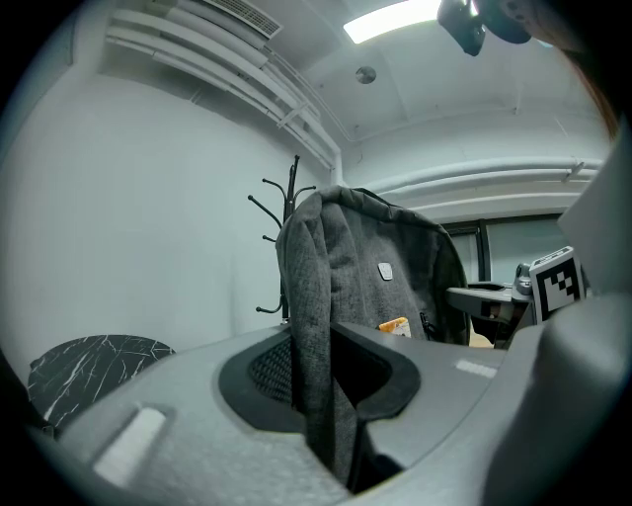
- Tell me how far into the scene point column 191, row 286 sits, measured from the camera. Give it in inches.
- 33.6 in
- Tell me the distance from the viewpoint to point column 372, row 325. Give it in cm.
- 12.8 cm
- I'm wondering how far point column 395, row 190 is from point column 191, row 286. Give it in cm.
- 190.8 cm
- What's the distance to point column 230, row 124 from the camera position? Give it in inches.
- 41.7 in
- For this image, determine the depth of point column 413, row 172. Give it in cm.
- 109.6 cm
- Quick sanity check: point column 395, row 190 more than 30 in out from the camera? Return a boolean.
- True
